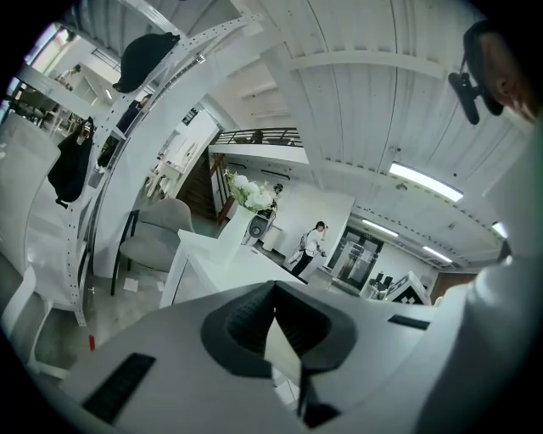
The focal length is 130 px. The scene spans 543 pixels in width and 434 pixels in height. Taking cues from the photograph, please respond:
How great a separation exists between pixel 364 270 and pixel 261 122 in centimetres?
790.6

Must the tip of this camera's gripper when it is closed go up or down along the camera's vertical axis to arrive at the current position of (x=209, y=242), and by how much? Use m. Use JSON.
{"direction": "down", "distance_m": 0.076}

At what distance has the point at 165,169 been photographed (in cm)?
207.2

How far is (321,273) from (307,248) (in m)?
0.617

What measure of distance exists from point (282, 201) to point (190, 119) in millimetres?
5293

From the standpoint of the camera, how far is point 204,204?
11.757 ft

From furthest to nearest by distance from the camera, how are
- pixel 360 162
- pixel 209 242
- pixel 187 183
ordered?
pixel 187 183 > pixel 360 162 > pixel 209 242

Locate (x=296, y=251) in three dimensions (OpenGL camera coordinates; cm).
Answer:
(58.5, -79.2, -287.4)

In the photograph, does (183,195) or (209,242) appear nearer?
(209,242)

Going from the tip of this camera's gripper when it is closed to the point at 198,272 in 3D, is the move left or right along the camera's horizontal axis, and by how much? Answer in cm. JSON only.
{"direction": "left", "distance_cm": 26.0}

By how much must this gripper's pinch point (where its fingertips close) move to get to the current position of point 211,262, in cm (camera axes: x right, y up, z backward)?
(-22.8, -11.3, -32.2)

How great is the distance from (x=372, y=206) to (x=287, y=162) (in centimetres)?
278.3

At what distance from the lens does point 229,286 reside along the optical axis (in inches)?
13.95

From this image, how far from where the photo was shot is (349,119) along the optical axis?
1414 mm

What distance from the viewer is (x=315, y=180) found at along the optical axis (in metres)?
3.688

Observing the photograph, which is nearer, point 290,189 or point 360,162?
point 360,162

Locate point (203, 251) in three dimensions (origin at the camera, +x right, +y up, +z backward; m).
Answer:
(-0.278, -0.140, -0.478)

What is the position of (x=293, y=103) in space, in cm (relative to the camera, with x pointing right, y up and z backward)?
(31.2, 162.3, -145.2)

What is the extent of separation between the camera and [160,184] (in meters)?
2.675

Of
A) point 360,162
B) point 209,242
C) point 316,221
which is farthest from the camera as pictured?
point 316,221

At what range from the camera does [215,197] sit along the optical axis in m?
3.969

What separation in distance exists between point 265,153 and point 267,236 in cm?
246.6

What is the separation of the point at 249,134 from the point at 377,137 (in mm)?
4515

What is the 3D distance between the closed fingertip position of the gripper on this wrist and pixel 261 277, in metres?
0.491

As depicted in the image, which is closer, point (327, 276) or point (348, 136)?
point (348, 136)

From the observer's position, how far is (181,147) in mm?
3086

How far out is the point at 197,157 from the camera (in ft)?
7.847
